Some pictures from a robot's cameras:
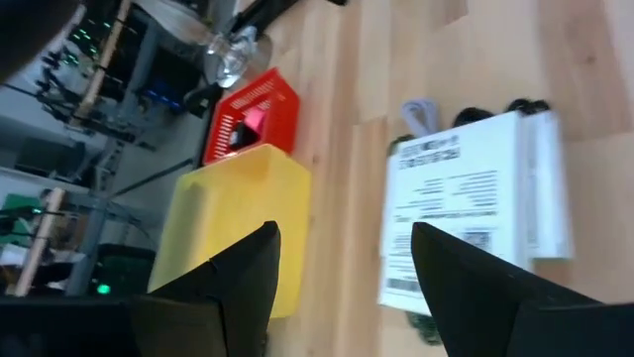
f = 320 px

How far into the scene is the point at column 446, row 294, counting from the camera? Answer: 8.3 centimetres
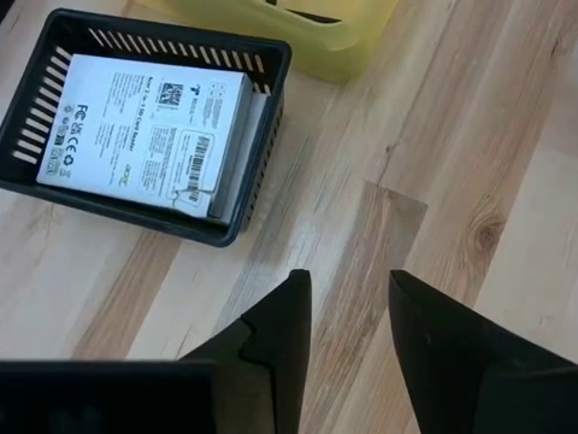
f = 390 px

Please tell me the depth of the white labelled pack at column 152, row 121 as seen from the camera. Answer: 23.1 centimetres
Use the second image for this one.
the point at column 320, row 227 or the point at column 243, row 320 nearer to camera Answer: the point at column 243, row 320
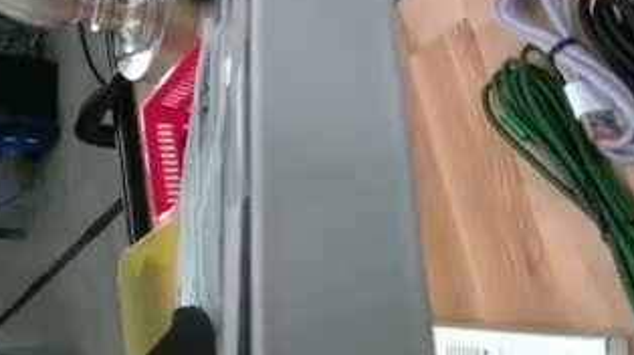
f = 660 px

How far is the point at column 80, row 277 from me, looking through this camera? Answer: 308.2 centimetres
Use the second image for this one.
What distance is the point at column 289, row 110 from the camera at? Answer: 25.8 centimetres
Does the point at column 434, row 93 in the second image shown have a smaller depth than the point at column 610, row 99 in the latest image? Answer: yes
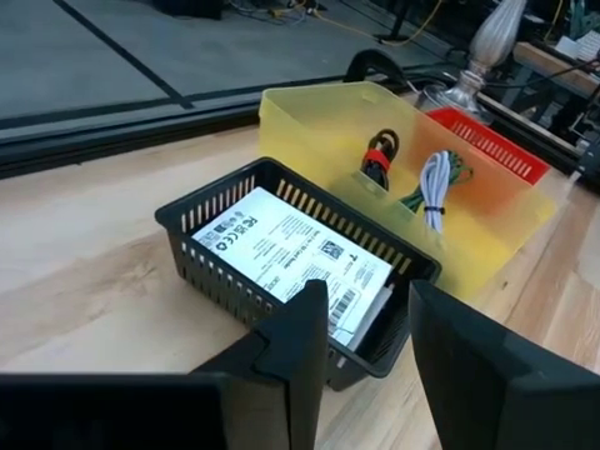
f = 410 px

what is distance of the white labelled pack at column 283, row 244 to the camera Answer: 26.7 centimetres
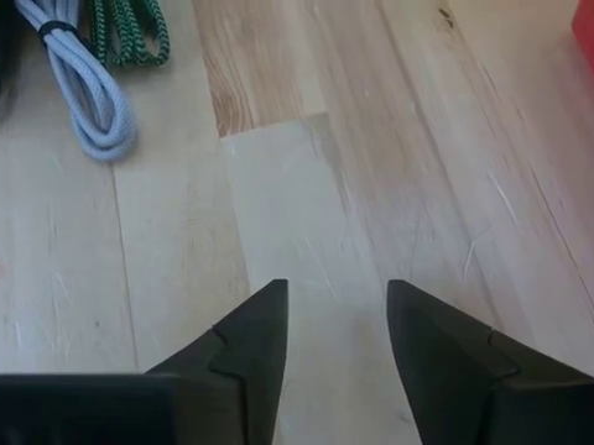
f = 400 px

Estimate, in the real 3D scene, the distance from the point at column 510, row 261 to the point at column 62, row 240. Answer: 16.4 centimetres
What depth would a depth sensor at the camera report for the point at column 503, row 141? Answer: 14.9 centimetres
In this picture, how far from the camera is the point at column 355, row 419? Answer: 12.8 centimetres
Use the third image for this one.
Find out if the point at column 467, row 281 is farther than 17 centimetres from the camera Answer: yes
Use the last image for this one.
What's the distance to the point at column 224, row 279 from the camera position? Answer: 14.4 centimetres
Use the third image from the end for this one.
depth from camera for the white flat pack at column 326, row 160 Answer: 6.2 centimetres
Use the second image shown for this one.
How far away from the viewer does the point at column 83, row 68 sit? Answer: 24.9 centimetres
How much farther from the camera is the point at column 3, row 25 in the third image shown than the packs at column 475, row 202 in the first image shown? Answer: 346.7 centimetres
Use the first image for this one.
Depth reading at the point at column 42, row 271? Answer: 229.0 centimetres
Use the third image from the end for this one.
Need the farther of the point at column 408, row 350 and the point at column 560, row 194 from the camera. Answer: the point at column 560, row 194
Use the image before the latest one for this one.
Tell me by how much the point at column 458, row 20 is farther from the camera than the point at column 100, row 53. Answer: 204.5 centimetres
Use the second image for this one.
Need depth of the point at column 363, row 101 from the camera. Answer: 24.9 centimetres
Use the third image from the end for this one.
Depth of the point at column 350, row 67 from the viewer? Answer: 6.6 centimetres
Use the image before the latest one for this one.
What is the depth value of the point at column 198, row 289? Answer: 26.3 centimetres
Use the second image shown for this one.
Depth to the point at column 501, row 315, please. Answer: 20.5 centimetres
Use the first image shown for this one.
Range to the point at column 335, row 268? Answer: 32.2 centimetres
